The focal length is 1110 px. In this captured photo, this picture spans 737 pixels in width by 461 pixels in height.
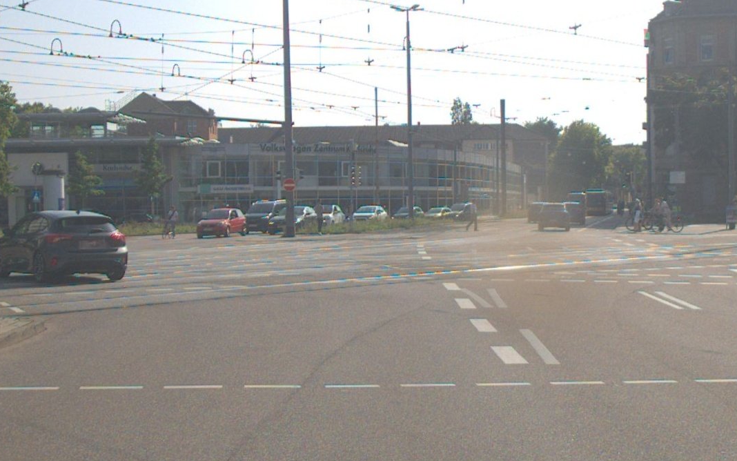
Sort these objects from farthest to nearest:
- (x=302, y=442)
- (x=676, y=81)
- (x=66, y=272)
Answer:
(x=676, y=81)
(x=66, y=272)
(x=302, y=442)

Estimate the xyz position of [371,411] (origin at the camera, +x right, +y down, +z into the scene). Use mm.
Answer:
(23, 1324, 8577)

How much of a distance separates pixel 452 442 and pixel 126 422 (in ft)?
7.86

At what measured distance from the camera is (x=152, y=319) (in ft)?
50.2

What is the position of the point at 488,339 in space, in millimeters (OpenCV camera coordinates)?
(1450, 1247, 13445)

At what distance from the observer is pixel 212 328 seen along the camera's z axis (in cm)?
1437

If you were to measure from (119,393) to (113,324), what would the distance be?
539cm

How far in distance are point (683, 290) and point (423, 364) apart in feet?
33.1

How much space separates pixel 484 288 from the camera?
2016cm

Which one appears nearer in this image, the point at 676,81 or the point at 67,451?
the point at 67,451

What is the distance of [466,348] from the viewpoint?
1251cm

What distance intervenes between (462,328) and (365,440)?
23.5 feet

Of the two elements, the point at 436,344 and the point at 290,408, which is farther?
the point at 436,344

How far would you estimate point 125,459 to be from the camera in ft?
22.5

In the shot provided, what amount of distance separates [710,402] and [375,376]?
3.07 meters

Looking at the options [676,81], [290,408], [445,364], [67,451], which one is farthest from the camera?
[676,81]

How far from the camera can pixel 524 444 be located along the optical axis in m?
7.42

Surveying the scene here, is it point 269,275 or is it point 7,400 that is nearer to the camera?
point 7,400

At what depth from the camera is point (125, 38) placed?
2628cm

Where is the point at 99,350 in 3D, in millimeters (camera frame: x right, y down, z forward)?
(-2868, 1223, 11999)

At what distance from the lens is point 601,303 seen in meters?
18.0

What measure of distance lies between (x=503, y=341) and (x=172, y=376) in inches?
175

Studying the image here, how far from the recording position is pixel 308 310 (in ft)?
54.8
